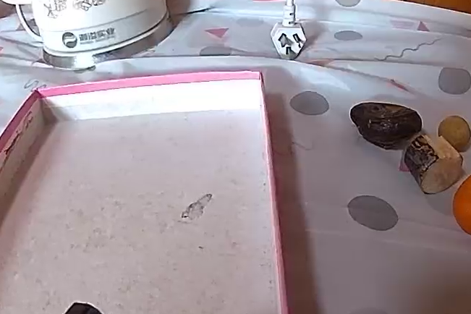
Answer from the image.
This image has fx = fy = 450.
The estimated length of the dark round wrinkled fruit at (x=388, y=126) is 1.8 inches.
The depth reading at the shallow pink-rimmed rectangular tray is 10.2 inches.
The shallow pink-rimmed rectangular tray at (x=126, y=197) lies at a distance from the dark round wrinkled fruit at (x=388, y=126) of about 6.8 inches.
